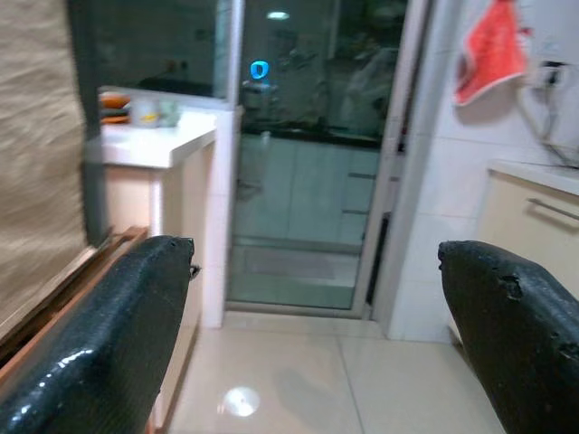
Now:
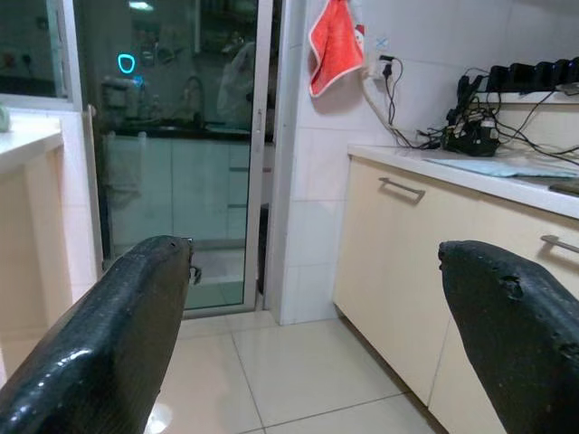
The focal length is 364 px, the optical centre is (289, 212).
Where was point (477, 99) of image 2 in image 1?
out of view
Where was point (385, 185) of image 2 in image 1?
[535, 207]
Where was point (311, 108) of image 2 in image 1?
[452, 118]
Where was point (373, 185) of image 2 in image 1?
[517, 206]
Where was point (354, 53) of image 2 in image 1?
[512, 59]
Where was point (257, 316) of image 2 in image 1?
[363, 325]
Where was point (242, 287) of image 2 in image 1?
[352, 293]
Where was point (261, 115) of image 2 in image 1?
[396, 122]
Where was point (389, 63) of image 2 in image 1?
[555, 70]
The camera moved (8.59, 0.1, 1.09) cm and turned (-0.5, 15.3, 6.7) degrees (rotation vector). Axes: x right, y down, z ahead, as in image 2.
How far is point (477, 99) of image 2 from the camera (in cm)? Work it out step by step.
Same point in image 1: out of view, so can't triangulate
Estimated depth ≈ 124.8 cm
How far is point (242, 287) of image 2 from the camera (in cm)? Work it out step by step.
Same point in image 1: (352, 293)
Lens distortion: small
Corrected for the turn = (352, 293) rotated by (0.5, -15.3, -6.7) degrees = (263, 286)
Disparity in x = 263 - 242 = 21 px
Pixels from centre = 263 - 289 = -26 px
Depth = (focal length · move right - pixels from centre · move ahead) / disparity = (364 · 8.59 - (-26) · 1.09) / 21 = (3126.76 - (-28.34)) / 21 = 3155.1 / 21 = 150.2 cm
